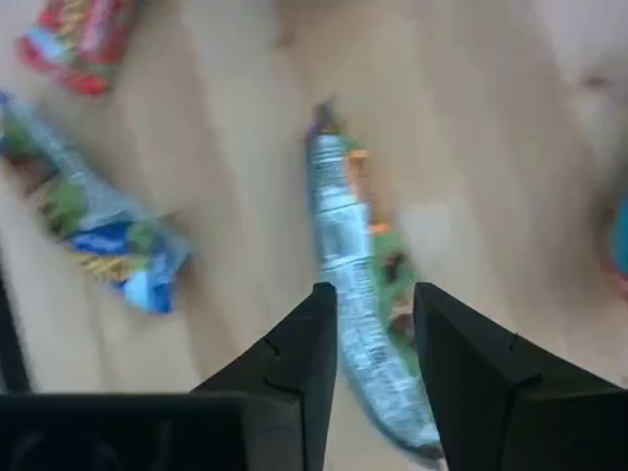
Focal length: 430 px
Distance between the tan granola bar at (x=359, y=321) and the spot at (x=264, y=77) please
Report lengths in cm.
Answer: 10.9cm.
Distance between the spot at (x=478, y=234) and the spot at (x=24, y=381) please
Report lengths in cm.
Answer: 23.5cm.
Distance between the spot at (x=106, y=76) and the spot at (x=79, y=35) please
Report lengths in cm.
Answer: 1.9cm.
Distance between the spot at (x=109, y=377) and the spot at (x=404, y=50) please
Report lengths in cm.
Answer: 19.9cm.
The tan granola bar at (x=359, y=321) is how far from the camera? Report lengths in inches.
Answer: 5.7in.
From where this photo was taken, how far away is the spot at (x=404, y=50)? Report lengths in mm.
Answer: 162mm.
